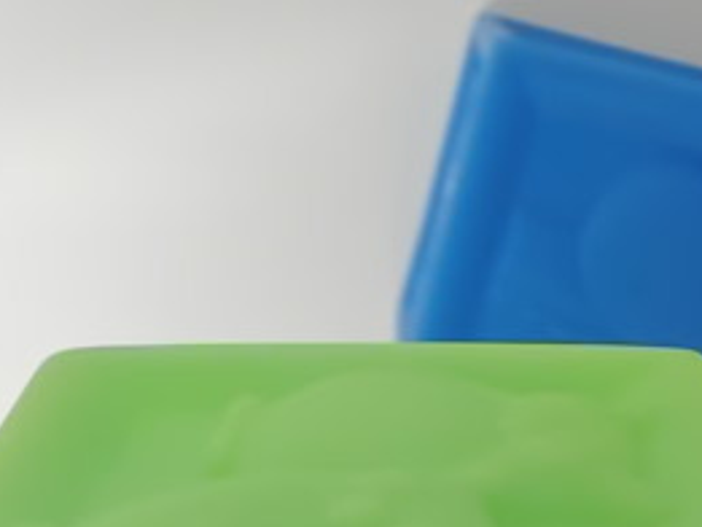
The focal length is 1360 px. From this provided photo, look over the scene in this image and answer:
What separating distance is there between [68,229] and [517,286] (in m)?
0.087

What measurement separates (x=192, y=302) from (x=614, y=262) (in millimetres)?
83

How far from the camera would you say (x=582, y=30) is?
0.220 m

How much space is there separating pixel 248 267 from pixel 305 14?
43mm

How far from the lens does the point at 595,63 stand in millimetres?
173

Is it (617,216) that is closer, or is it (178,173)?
(617,216)

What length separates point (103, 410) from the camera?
0.095 metres

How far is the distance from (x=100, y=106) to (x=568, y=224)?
0.286ft

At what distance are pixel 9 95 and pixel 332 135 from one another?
53mm

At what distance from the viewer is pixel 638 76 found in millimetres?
173

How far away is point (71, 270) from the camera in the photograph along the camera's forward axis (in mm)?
232

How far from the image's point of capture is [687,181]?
0.573ft

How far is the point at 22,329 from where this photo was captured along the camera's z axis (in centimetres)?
23.4

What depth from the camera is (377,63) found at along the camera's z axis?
222 millimetres

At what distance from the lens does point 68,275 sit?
0.232 meters

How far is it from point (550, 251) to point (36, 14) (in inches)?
3.80

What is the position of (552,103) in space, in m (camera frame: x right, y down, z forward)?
(0.026, -0.020, 0.173)

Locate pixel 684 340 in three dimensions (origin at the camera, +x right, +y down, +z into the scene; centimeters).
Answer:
(4.4, 1.0, 17.8)

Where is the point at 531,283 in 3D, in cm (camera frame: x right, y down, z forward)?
(2.4, 0.3, 17.8)
